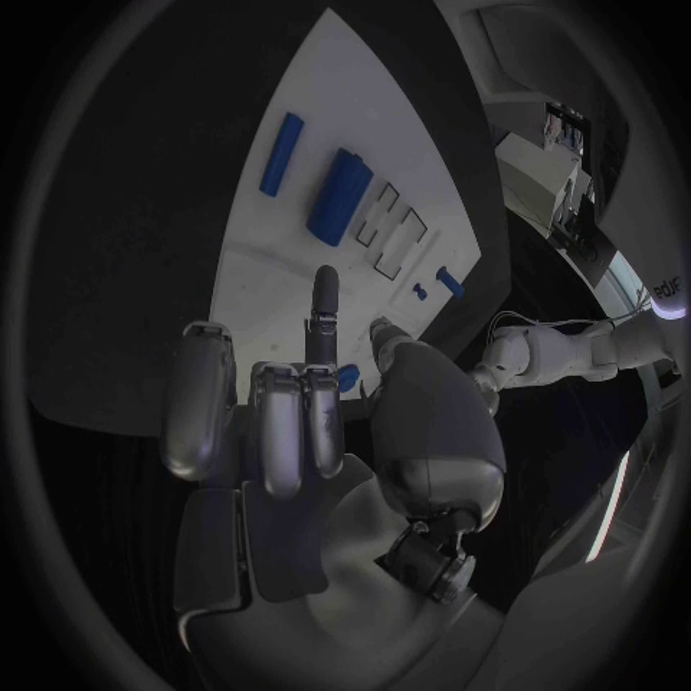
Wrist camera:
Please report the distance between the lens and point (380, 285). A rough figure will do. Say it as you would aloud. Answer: Twenty-five centimetres
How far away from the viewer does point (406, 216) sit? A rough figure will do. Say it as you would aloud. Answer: Eighteen centimetres
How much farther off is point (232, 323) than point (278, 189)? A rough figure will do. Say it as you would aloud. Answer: Five centimetres
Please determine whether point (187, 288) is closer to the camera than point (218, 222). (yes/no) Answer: No
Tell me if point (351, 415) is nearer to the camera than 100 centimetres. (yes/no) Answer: Yes
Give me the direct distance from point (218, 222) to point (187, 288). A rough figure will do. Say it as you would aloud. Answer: Six centimetres
